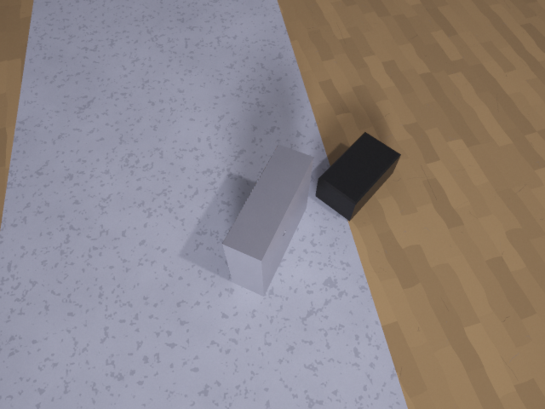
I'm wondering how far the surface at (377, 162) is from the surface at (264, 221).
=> About 10.6 centimeters
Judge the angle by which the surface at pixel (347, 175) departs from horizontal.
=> About 0°
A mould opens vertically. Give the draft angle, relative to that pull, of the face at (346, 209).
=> About 0°
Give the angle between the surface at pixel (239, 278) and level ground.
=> About 90°
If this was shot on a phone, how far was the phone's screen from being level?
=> About 29°
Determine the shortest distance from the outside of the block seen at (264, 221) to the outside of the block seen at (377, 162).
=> About 1.1 centimeters
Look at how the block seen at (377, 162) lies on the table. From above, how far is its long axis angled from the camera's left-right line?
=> About 48°
